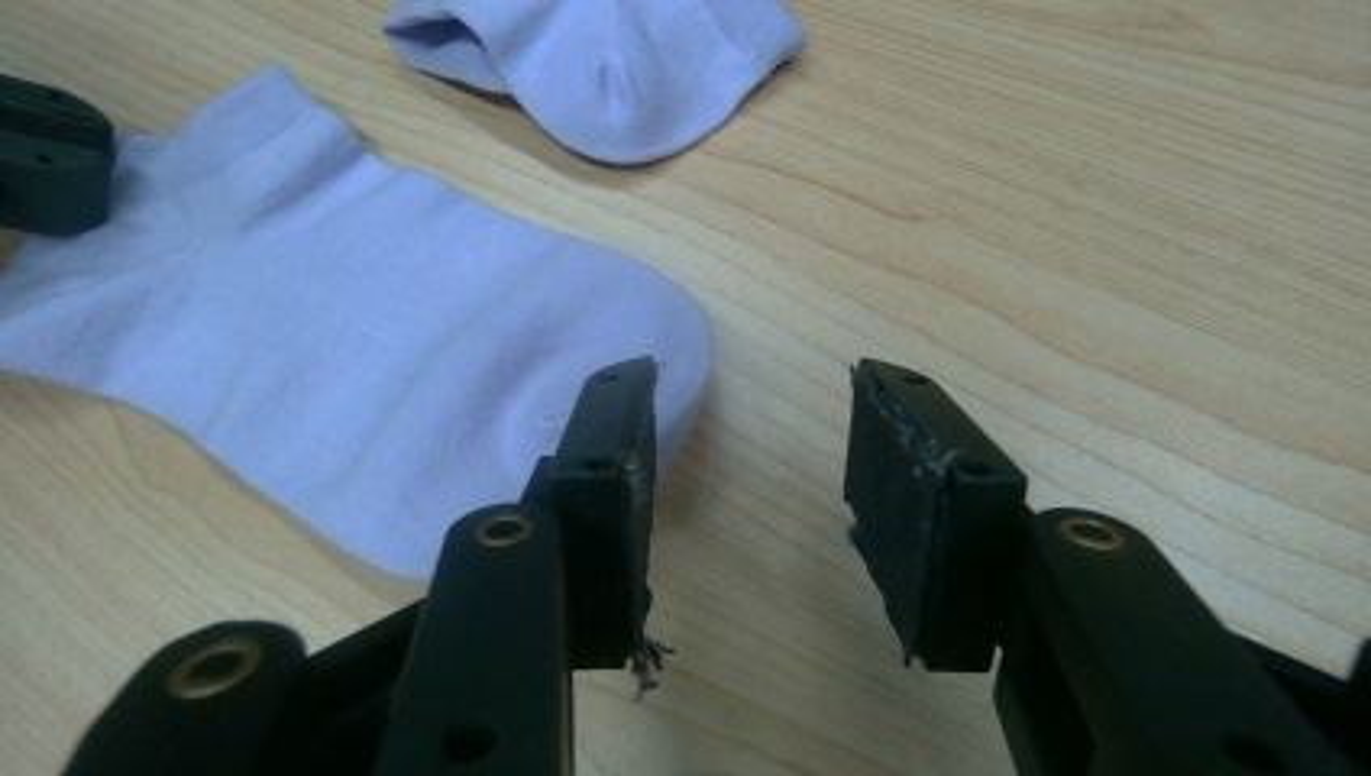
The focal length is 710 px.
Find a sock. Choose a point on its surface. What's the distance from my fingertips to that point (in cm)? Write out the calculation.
Where the fingertips would meet: pixel (740, 428), depth ≈ 11.2 cm
Sock: pixel (363, 331), depth ≈ 16.0 cm
Forward = object depth - fingertip depth = 16.0 - 11.2 = 4.8 cm
Right of the fingertips ≈ -8.2 cm
Down from the fingertips ≈ -1.9 cm
Straight-line distance = √(forward² + right² + down²) = √(4.8² + (-8.2)² + (-1.9)²) = 9.7 cm
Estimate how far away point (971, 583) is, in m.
0.074
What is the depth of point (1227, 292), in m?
0.155
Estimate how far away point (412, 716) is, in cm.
4.9
